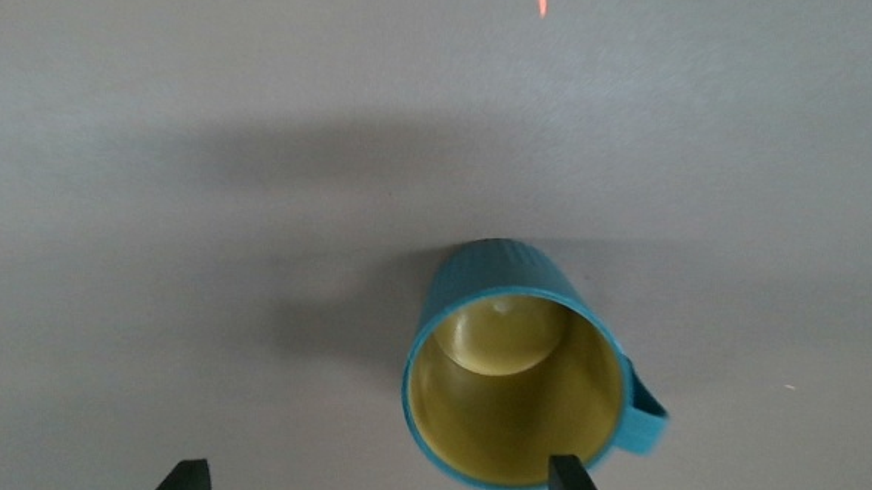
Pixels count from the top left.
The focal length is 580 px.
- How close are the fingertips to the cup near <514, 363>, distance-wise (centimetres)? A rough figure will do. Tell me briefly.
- The distance from the fingertips to the cup near <514, 363> is 15 cm.
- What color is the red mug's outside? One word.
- Blue
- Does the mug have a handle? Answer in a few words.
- Yes, on its right side
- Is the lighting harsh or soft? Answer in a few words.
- Soft and fairly dim
